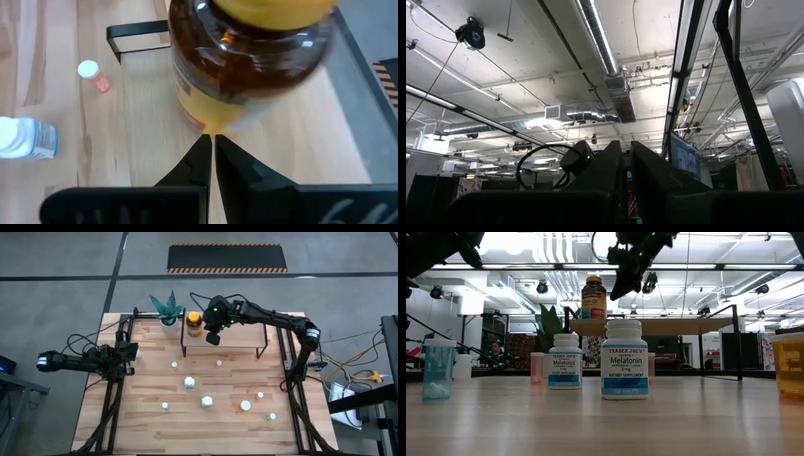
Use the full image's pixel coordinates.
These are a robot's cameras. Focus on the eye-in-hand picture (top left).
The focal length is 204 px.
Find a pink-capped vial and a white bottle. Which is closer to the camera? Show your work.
Pink-capped vial: pixel (94, 76), depth: about 28.8 cm
White bottle: pixel (25, 138), depth: about 24.1 cm
Compare the depths: 24.1 < 28.8
Closer: white bottle
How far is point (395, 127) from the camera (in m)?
1.34
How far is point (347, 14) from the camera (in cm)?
158.6
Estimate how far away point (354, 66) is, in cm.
146.2
